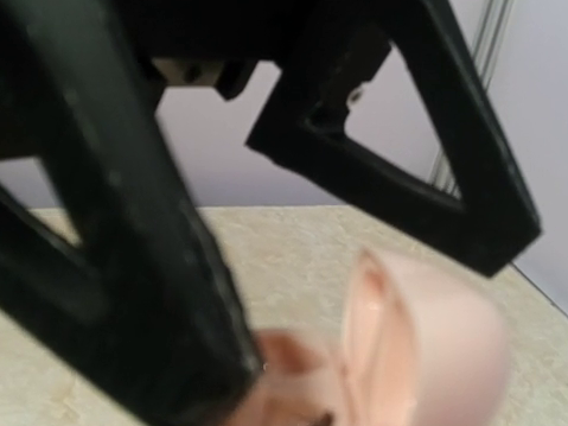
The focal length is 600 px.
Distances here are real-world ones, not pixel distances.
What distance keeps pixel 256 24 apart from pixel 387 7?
32mm

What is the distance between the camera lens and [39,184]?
2.427 ft

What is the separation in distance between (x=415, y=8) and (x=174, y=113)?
0.660m

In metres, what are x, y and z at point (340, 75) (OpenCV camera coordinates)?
(0.014, -0.033, 0.144)

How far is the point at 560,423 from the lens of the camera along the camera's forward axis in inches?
21.42

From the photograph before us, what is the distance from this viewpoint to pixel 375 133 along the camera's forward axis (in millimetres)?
894

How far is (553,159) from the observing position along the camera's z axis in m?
0.781

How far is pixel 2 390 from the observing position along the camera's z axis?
17.67 inches

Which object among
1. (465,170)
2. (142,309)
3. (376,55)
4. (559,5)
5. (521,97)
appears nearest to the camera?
(142,309)

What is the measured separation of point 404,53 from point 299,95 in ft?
0.107

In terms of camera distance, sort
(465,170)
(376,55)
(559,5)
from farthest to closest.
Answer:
1. (559,5)
2. (376,55)
3. (465,170)

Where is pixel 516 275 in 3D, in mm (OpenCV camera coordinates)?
(313, 85, 787)

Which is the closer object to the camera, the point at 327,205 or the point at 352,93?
the point at 352,93

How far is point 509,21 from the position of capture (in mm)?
843

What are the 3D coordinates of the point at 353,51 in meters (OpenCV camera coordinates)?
(0.017, -0.038, 0.140)

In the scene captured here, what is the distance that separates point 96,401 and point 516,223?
0.427 meters

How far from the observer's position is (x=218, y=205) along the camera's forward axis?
85.2 centimetres

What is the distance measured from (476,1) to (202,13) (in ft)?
2.697

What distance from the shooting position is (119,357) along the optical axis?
2.41 inches

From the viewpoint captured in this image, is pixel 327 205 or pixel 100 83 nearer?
pixel 100 83

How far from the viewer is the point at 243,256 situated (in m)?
0.699

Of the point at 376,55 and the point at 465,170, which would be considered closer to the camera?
the point at 465,170
